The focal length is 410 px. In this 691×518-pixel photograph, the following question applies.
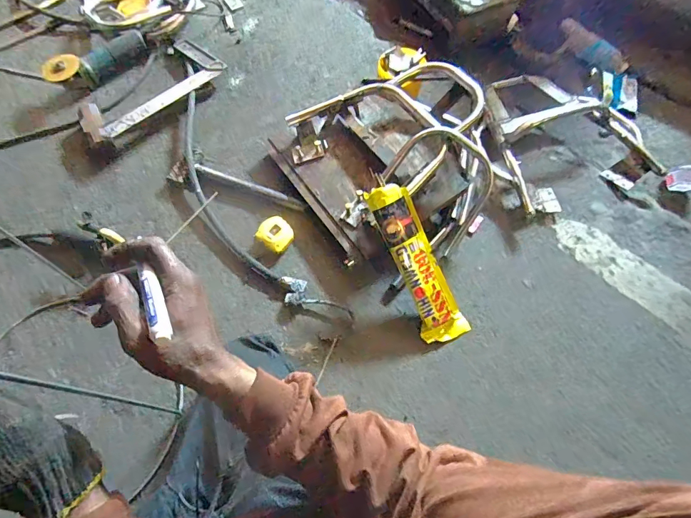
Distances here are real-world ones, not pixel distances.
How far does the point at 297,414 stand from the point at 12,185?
97.5 centimetres

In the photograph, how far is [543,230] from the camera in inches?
35.91

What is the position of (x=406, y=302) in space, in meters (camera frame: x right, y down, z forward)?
(0.118, 0.085, 0.822)

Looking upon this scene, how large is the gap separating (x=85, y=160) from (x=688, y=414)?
4.343ft

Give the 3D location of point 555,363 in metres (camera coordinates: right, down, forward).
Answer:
(0.396, 0.199, 0.814)

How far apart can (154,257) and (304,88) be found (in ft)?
2.828

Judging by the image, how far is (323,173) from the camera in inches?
34.90

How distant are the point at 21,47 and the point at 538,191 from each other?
1.405 meters

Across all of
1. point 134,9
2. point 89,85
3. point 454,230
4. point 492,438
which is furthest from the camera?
point 134,9

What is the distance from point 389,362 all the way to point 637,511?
578 millimetres

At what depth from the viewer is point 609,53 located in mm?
1121

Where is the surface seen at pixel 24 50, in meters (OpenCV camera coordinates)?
(-0.891, -0.580, 1.066)

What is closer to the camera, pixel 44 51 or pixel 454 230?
pixel 454 230

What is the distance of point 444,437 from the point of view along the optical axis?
0.738 metres

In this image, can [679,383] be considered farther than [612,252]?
No

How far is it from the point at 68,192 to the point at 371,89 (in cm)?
72.3

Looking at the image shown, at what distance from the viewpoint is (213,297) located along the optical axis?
81.6 centimetres

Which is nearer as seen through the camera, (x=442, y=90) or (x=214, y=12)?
(x=442, y=90)

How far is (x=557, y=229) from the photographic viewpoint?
0.916m

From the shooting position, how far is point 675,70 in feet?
3.877

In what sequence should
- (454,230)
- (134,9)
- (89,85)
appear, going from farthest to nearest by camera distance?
1. (134,9)
2. (89,85)
3. (454,230)

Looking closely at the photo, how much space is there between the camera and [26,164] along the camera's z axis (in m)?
0.910

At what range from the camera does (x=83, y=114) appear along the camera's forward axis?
94.1cm
